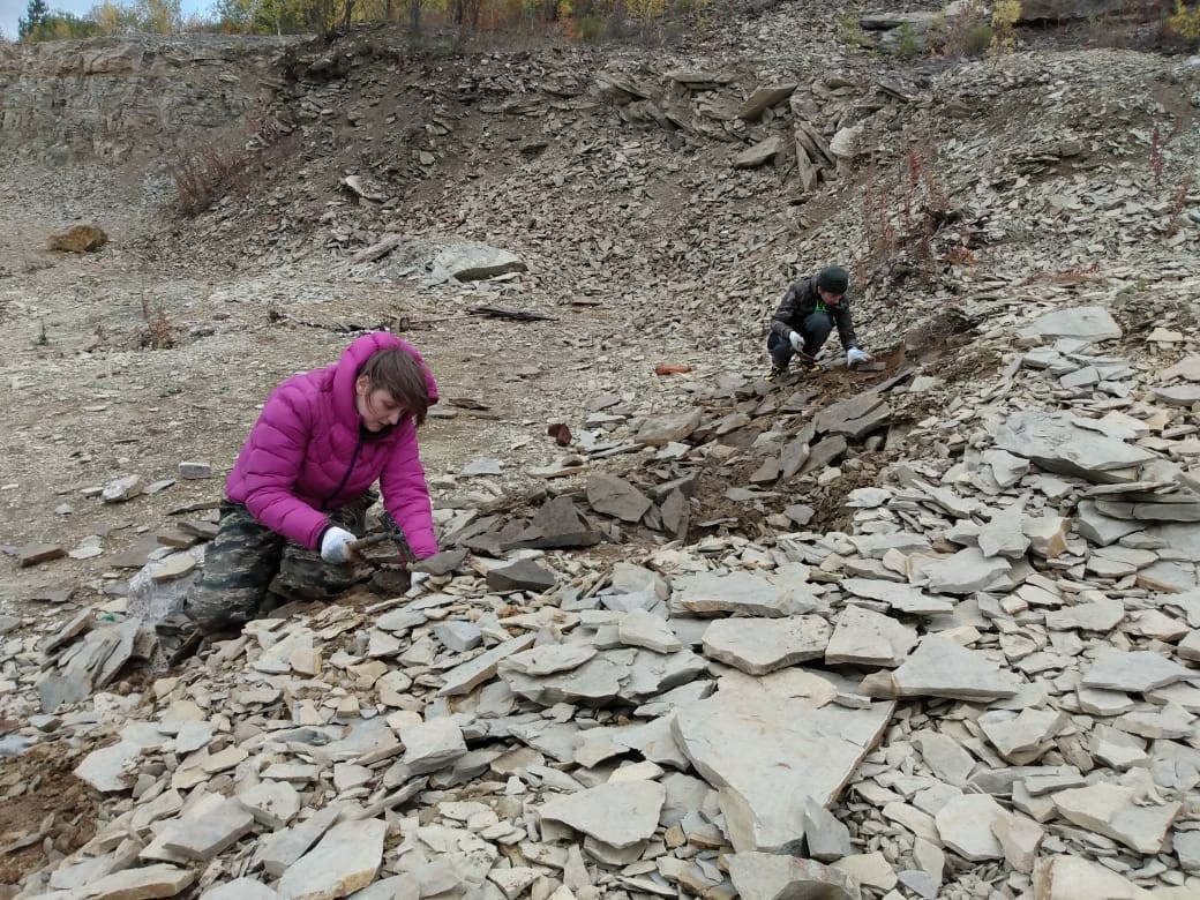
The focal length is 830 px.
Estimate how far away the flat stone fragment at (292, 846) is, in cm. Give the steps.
Opposite edges: (264, 871), (336, 806)
Physical span ≈ 25.7 cm
Span in the image = √((336 - 264)² + (871 - 806)²) = 97 px
Depth = focal length · physical span / span in the image = 830 · 25.7 / 97 = 219.9 cm
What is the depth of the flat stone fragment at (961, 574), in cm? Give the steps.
Opposite edges: (911, 582), (1009, 562)
Physical span ≈ 39.4 cm
Span in the image = √((1009 - 911)² + (582 - 562)²) = 100 px
Depth = focal length · physical span / span in the image = 830 · 39.4 / 100 = 327.0 cm
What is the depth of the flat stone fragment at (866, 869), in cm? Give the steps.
Opposite edges: (850, 854), (895, 887)
Physical span ≈ 13.4 cm
Span in the image = √((895 - 850)² + (887 - 854)²) = 56 px
Depth = focal length · physical span / span in the image = 830 · 13.4 / 56 = 198.6 cm
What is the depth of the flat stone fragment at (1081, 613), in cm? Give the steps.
Opposite edges: (1047, 627), (1125, 610)
Physical span ≈ 28.2 cm
Span in the image = √((1125 - 1047)² + (627 - 610)²) = 80 px
Depth = focal length · physical span / span in the image = 830 · 28.2 / 80 = 292.6 cm
